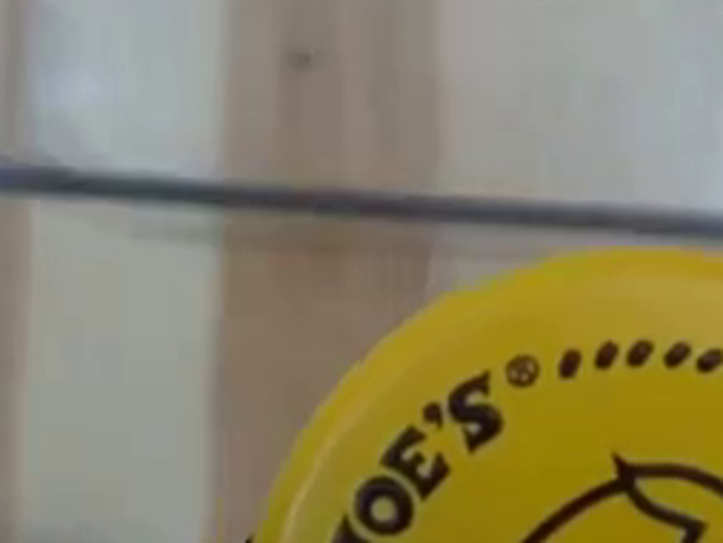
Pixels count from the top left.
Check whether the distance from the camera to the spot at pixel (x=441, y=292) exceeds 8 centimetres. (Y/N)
Y

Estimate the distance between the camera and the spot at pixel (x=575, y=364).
It's about 5.3 centimetres away.

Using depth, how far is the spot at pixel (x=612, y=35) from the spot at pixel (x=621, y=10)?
Roughly 0.5 centimetres in a straight line.

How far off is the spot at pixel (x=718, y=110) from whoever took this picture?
Roughly 16.2 centimetres.

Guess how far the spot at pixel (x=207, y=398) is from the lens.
Maybe 17.1 centimetres.

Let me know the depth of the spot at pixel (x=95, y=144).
The depth is 18.0 centimetres.

